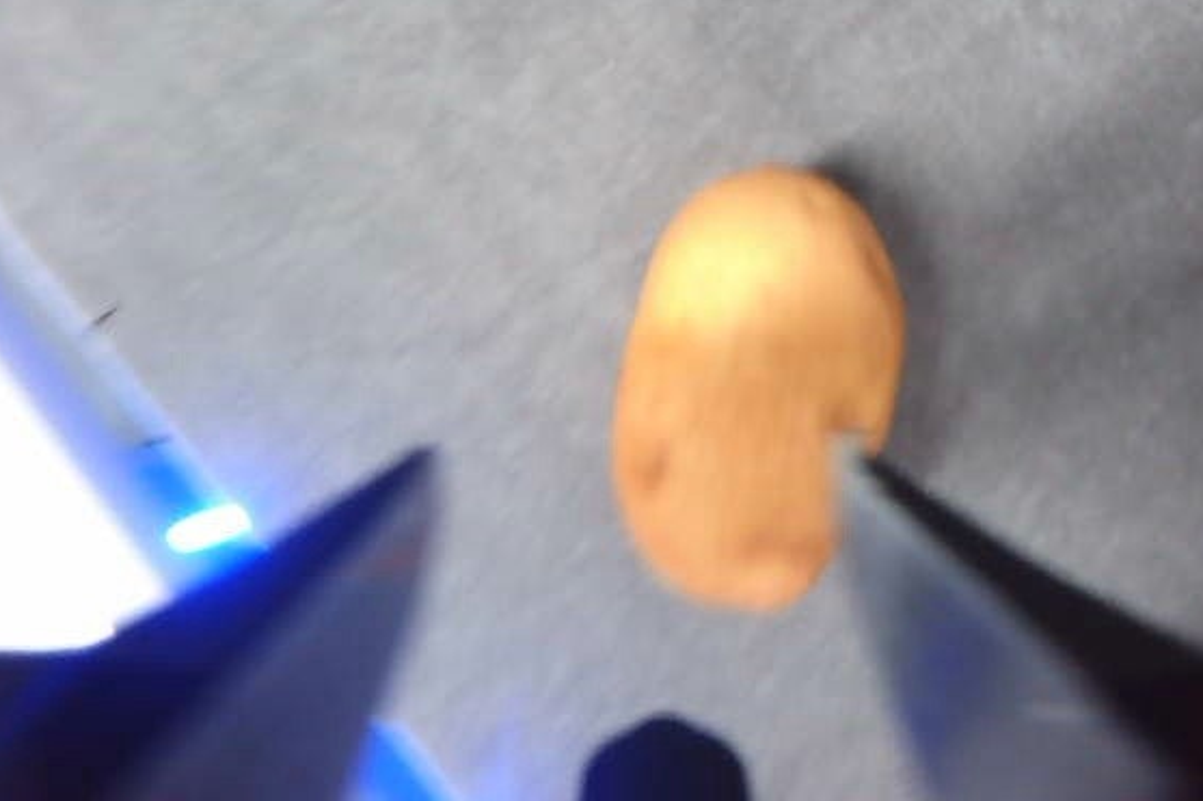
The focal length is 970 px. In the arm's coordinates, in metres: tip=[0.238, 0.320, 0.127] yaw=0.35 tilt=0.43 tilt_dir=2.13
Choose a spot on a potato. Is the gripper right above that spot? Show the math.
Potato: pixel (761, 381)
Going straight down, the gripper lands at: (678, 422)
Error right in the picture ≈ 0.016 m
Error up in the picture ≈ 0.009 m
Picture right, in the arm's axes = (cos(yaw), sin(yaw)) = (cos(0.35), sin(0.35)) = (0.939, 0.343)
Picture up, in the arm's axes = (-sin(yaw), cos(yaw)) = (-0.343, 0.939)
Move = error right × picture right + error up × picture up = 0.016 × (0.939, 0.343) + 0.009 × (-0.343, 0.939) = (0.012, 0.014) m
New position = tip + move = (0.238, 0.320) + (0.012, 0.014) = (0.250, 0.334) m
Distance to move = √(0.012² + 0.014²) = 0.018 m
Lined up (within 0.02 m)? 0.018 < 0.02, so yes
